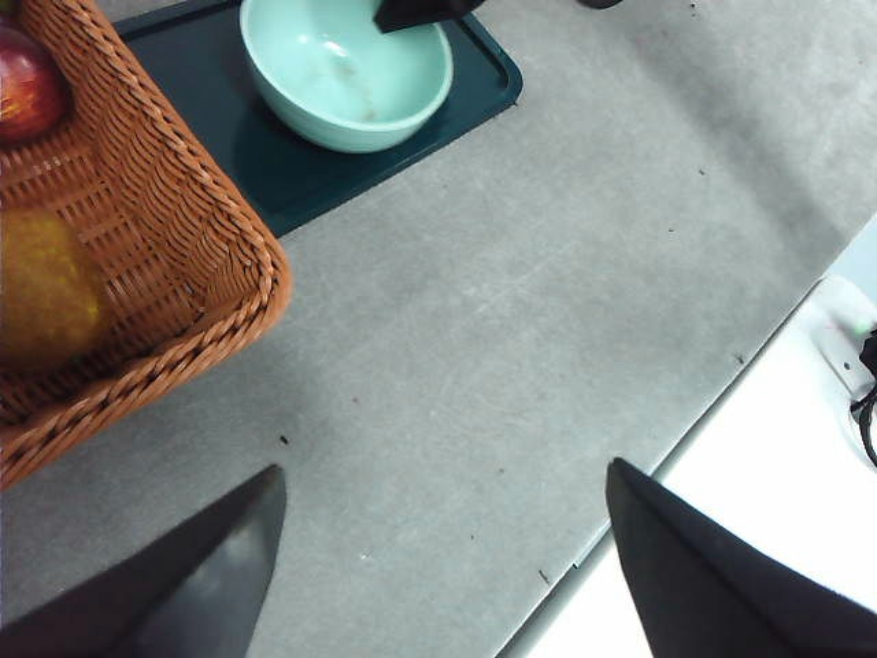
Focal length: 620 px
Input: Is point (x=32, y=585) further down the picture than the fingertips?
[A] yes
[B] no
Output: [A] yes
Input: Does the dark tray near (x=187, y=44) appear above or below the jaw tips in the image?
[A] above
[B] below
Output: [A] above
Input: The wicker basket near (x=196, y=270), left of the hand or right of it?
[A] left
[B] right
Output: [A] left
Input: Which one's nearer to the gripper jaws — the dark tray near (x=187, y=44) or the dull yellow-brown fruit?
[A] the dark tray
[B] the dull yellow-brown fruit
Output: [B] the dull yellow-brown fruit
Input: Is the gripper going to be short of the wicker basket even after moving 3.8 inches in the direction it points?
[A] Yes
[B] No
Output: [A] Yes
